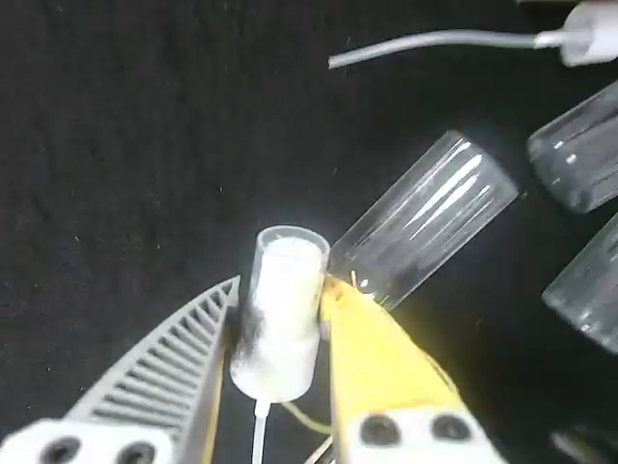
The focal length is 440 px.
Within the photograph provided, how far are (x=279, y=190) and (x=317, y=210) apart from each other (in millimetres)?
24

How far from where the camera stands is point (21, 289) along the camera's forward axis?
0.944 feet

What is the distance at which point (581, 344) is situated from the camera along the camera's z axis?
239mm

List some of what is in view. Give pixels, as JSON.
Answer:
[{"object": "clear bottles", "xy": [425, 217]}]

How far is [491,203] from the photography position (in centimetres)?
22.1

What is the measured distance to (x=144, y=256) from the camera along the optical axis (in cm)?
26.7

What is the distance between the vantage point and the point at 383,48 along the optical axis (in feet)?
0.707

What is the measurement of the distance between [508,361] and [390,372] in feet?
0.614

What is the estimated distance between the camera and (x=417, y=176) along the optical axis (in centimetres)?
22.6

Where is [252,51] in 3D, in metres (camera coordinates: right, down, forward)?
(-0.024, -0.091, 0.228)

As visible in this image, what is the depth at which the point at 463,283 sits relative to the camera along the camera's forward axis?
237mm

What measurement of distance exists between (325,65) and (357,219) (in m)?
0.082

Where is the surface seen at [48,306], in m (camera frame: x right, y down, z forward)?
(-0.164, 0.052, 0.287)

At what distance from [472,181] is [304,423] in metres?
0.181

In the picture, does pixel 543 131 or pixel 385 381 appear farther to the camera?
pixel 543 131

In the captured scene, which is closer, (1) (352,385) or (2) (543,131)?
(1) (352,385)

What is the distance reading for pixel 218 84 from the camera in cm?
23.6

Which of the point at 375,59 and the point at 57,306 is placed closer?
the point at 375,59
